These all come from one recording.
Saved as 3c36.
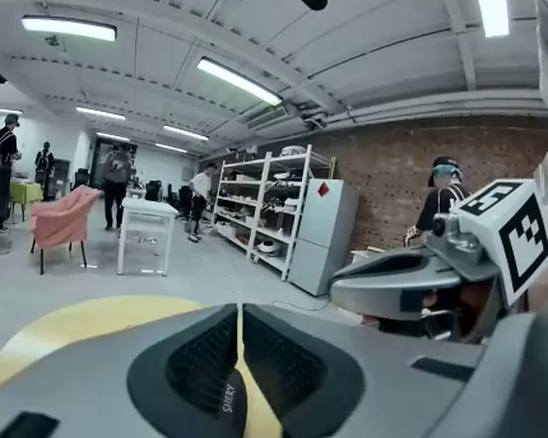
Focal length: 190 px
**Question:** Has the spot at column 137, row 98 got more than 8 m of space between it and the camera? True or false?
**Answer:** False.

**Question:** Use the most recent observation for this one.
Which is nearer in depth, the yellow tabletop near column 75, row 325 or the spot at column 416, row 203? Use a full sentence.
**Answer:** Measured from the camera, the closer of the yellow tabletop near column 75, row 325 and the spot at column 416, row 203 is the yellow tabletop near column 75, row 325.

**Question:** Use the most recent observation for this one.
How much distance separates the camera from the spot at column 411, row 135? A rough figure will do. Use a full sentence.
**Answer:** From the look of it, the spot at column 411, row 135 is 2.2 m from the camera.

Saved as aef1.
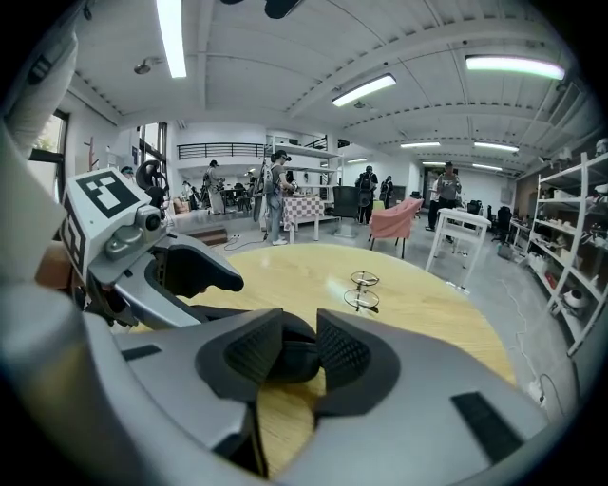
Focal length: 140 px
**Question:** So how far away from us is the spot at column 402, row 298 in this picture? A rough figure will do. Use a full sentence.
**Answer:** The range from the camera to the spot at column 402, row 298 is 0.2 m.

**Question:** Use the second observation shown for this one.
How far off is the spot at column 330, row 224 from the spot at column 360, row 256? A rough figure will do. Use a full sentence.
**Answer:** The spot at column 360, row 256 and the spot at column 330, row 224 sit about 3.4 m from each other.

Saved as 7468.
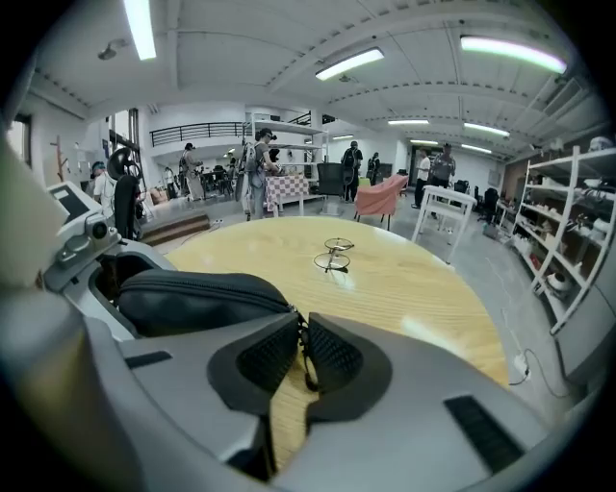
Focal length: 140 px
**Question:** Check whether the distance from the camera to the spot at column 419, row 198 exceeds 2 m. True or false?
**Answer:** True.

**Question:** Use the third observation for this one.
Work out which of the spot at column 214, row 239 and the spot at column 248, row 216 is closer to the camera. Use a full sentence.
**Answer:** Of the two, the spot at column 214, row 239 and the spot at column 248, row 216, the one nearest the camera is the spot at column 214, row 239.

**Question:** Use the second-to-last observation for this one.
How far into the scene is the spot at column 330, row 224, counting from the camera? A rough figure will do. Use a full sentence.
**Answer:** The estimated depth of the spot at column 330, row 224 from the camera is 3.7 m.

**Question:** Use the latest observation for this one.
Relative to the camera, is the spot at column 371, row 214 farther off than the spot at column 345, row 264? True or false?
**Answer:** True.

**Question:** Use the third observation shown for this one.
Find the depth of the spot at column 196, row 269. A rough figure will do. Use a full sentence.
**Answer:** The estimated depth of the spot at column 196, row 269 from the camera is 0.2 m.

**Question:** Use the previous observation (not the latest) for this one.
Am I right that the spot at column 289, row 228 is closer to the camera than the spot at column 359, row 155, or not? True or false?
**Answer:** True.

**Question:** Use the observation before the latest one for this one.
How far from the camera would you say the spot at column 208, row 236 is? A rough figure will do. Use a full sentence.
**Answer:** The spot at column 208, row 236 lies at roughly 2.4 m from the camera.

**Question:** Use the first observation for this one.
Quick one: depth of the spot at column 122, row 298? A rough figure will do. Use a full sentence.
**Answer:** The distance between the camera and the spot at column 122, row 298 comes out to 0.4 m.

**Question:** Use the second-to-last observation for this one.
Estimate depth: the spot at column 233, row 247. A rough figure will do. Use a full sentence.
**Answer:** The image puts the spot at column 233, row 247 at a depth of 2.3 m.

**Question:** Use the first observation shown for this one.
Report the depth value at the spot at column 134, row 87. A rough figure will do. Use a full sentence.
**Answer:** Looking through the camera, the spot at column 134, row 87 is about 2.5 m away.

